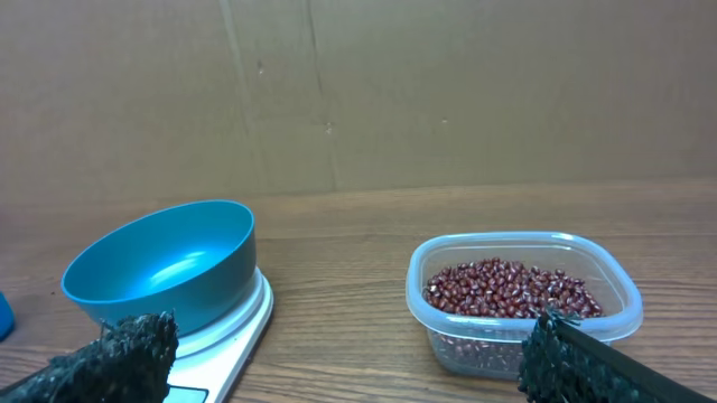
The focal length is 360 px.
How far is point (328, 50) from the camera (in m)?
0.562
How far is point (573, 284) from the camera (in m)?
0.297
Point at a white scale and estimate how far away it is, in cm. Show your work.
Pixel: (215, 350)
Edges: (201, 329), (249, 358)
Apparent span = sqrt((249 - 201)^2 + (358 - 329)^2) = 56 px
Physical span: about 4.9 cm
Depth = focal length * physical span / apparent span = 360 * 4.9 / 56 = 31.5 cm
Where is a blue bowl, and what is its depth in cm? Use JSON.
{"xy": [173, 262], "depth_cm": 40.8}
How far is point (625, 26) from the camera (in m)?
0.480
